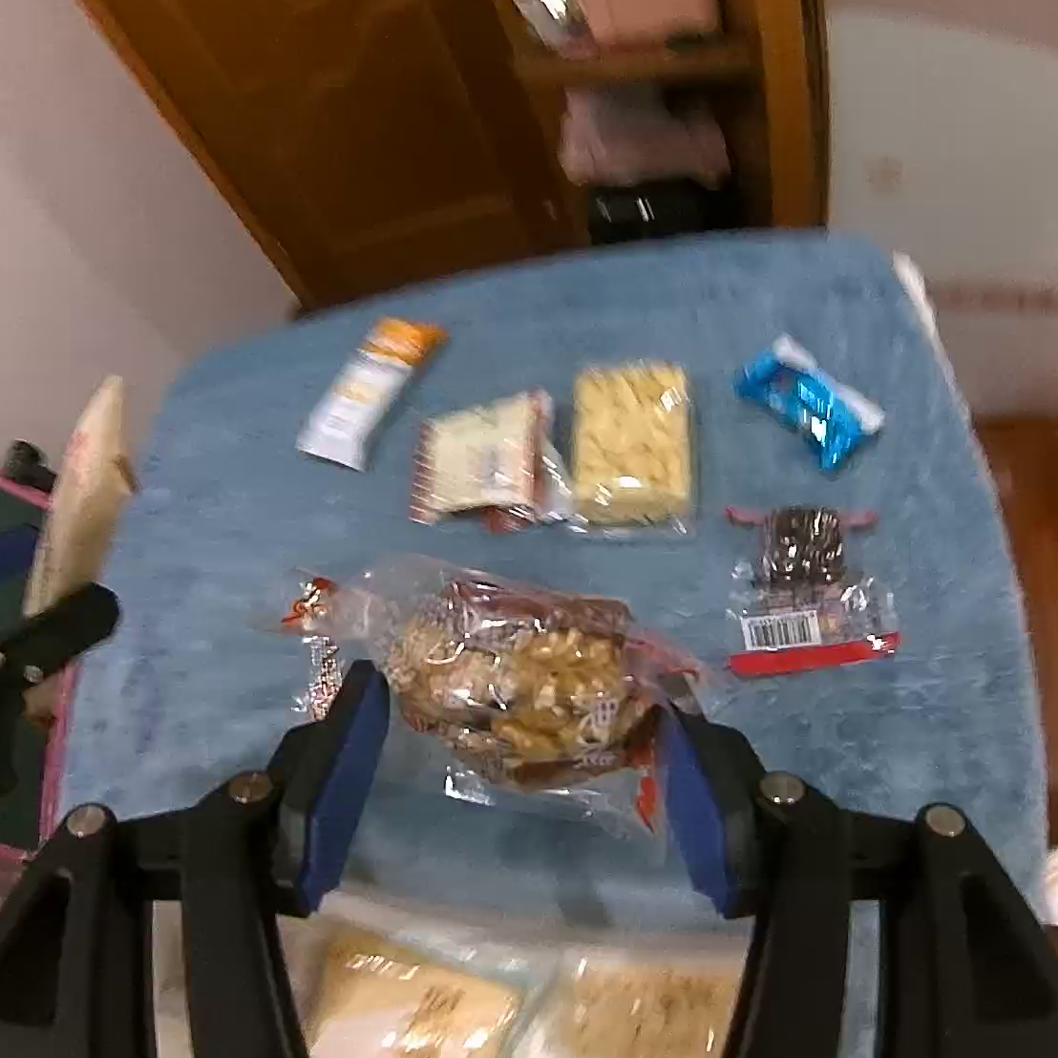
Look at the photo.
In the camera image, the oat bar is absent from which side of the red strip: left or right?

Right.

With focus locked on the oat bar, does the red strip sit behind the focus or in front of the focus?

In front of the focus.

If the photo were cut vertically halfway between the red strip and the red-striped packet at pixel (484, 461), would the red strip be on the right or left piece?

Right.

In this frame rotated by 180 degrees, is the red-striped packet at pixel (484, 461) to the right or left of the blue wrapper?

Right.

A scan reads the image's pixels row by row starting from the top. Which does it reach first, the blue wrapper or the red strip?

The blue wrapper.

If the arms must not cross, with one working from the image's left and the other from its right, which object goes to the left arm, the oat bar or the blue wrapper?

The oat bar.

